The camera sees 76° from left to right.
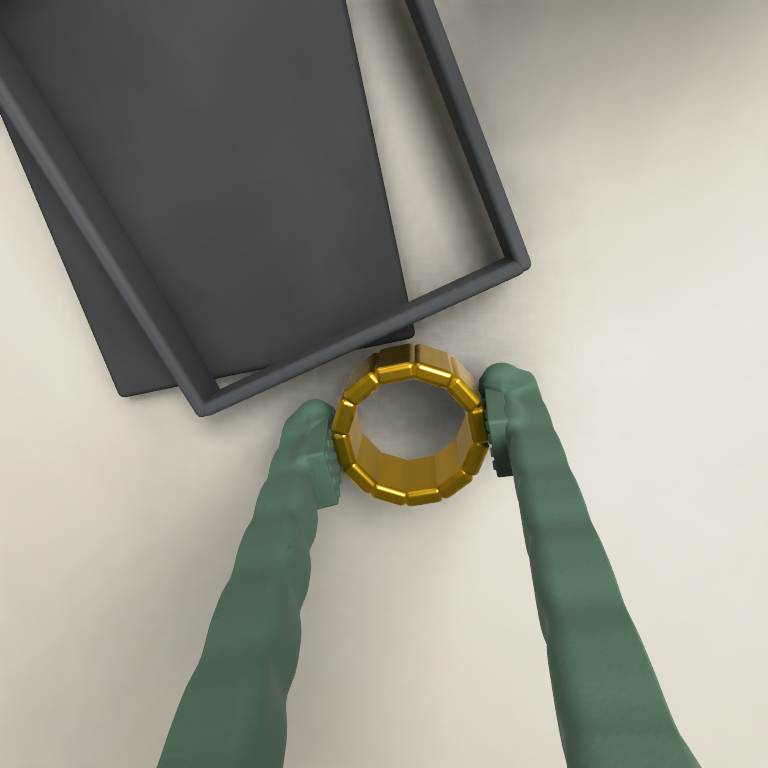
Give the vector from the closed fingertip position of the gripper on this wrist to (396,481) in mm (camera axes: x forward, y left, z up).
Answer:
(-7, 5, -22)

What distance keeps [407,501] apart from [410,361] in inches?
1.89

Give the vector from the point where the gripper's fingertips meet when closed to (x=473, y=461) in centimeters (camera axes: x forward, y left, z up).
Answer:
(-1.8, -1.9, -1.3)

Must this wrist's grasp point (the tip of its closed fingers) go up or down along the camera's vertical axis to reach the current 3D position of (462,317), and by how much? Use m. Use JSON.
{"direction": "up", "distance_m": 0.036}

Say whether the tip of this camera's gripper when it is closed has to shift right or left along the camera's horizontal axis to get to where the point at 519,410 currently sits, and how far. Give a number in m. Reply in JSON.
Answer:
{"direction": "right", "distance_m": 0.029}

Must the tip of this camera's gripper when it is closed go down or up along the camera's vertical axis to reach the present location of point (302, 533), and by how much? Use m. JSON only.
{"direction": "down", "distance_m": 0.023}

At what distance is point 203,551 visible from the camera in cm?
22.3

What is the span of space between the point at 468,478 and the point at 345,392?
4.9 centimetres

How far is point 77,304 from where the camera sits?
18.8 centimetres

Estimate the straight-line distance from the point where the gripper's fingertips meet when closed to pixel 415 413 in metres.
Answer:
0.022

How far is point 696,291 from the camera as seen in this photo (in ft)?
0.569

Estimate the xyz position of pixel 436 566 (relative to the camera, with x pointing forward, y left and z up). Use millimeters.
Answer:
(218, -24, -82)

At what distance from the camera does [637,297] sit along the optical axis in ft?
0.575

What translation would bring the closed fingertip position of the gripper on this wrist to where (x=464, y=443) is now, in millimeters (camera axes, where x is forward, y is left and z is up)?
(-10, -18, -8)

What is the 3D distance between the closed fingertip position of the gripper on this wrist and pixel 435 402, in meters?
0.023

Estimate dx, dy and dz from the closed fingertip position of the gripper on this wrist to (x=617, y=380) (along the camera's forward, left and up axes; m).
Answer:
(0.013, -0.080, 0.013)

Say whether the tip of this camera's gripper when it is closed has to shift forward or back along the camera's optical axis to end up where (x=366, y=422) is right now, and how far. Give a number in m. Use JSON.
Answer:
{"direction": "forward", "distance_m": 0.024}

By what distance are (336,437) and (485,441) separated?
47 millimetres

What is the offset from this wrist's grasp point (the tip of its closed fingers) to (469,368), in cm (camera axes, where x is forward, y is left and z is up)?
(1.4, -2.3, 1.8)

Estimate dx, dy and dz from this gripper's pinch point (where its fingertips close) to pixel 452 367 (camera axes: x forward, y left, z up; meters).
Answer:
(-0.016, -0.013, 0.017)
